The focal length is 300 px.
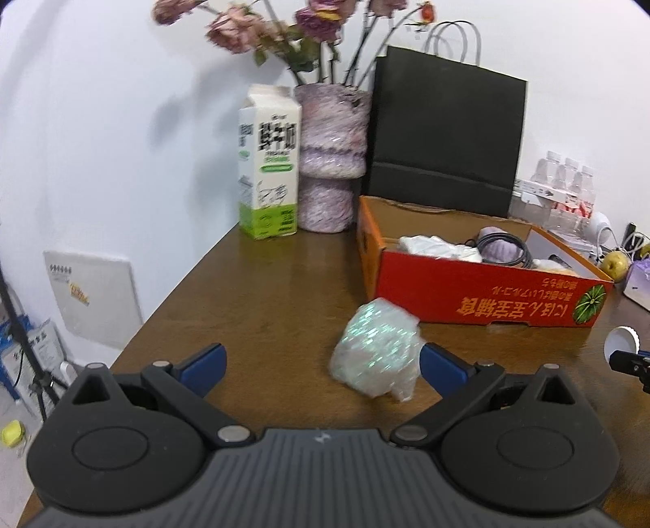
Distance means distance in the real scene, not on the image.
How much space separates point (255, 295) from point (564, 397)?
283mm

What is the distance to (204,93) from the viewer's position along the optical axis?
504mm

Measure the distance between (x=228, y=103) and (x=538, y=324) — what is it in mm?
630

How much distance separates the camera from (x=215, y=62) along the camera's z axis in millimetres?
475

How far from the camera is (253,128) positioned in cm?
37.6

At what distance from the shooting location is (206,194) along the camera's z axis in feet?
1.959

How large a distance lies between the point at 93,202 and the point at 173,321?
629mm

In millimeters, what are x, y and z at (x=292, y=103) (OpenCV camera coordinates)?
(-45, -247, 398)

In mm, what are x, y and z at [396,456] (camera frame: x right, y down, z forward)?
(15, 38, 52)

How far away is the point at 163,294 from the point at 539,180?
93.5cm

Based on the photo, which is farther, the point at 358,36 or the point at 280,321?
the point at 358,36

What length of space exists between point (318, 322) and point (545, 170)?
22.79 inches

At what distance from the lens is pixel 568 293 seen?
0.260 metres

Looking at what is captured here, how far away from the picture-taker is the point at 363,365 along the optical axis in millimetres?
179

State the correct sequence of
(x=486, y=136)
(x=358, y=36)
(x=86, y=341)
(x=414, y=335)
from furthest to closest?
(x=86, y=341) > (x=358, y=36) > (x=486, y=136) > (x=414, y=335)

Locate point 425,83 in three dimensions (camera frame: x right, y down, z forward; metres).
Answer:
(0.160, -0.291, 0.388)

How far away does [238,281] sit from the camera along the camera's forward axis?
1.086ft

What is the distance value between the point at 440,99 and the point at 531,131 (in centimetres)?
28.0

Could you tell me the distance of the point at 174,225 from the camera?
2.070 ft

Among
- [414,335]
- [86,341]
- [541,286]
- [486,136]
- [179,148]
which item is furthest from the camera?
[86,341]

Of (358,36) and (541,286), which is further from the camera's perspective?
(358,36)

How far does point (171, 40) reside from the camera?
1.461 feet

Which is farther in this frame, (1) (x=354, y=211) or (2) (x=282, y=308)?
(1) (x=354, y=211)
